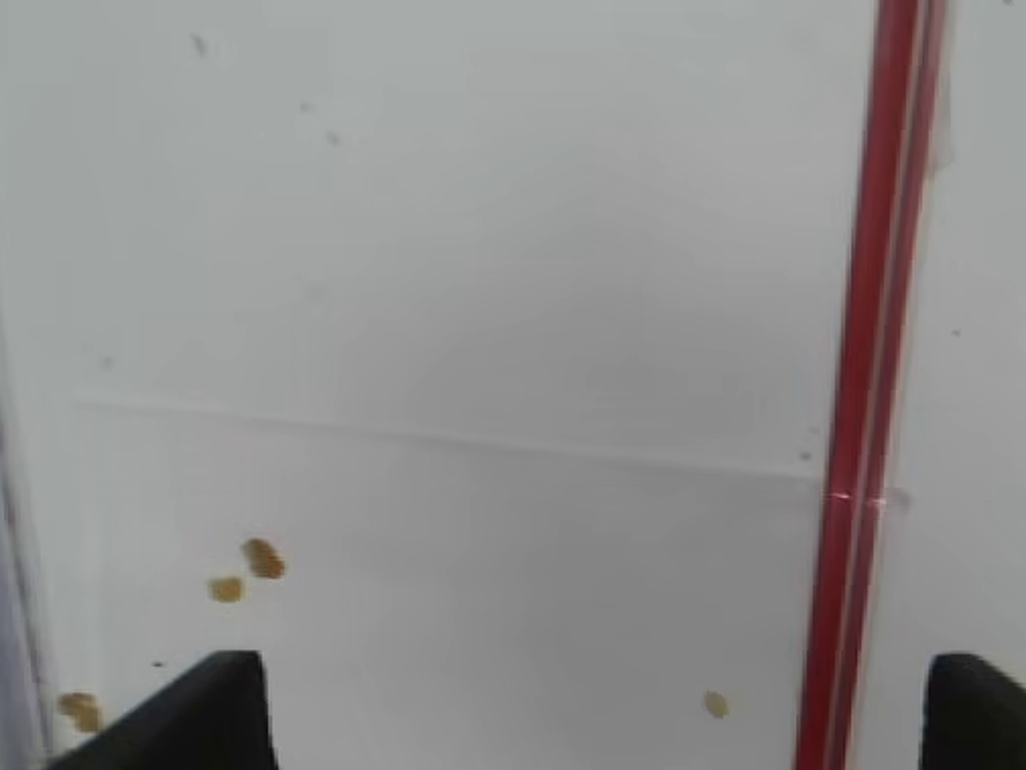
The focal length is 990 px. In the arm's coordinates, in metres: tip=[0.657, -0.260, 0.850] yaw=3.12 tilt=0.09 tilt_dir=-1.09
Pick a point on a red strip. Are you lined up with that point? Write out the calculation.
Red strip: pixel (907, 41)
Where the gripper would land: (612, 515)
Gap right in the image ≈ 0.047 m
Gap up in the image ≈ 0.084 m
Image right, in the arm's axes = (cos(yaw), sin(yaw)) = (cos(3.12), sin(3.12)) = (-1.000, 0.022)
Image up, in the arm's axes = (-sin(yaw), cos(yaw)) = (-0.022, -1.000)
Move = gap right × image right + gap up × image up = 0.047 × (-1.000, 0.022) + 0.084 × (-0.022, -1.000) = (-0.049, -0.083) m
Goal = tip + move = (0.657, -0.260) + (-0.049, -0.083) = (0.608, -0.343) m
Distance to move = √((-0.049)² + (-0.083)²) = 0.096 m
Lined up (within 0.02 m)? 0.096 ≥ 0.02, so no
